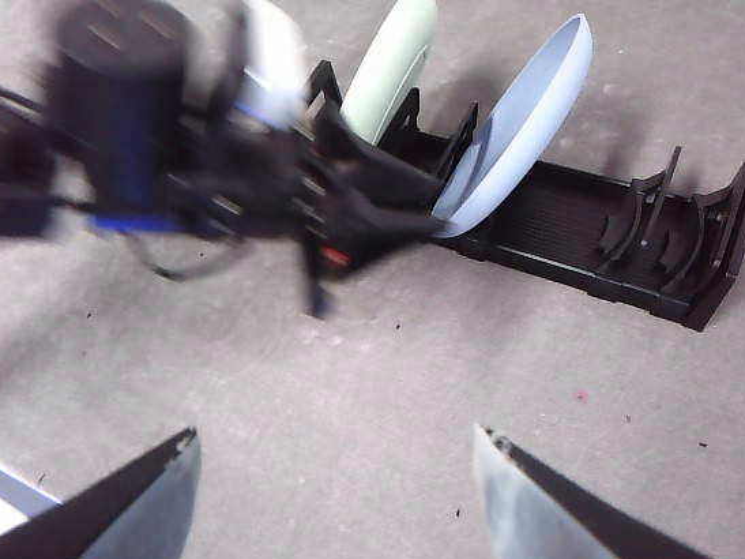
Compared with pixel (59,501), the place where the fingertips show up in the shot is higher.
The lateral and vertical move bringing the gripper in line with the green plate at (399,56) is 4 cm right and 9 cm up.
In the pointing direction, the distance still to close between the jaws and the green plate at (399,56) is 37 cm.
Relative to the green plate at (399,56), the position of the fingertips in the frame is lower.
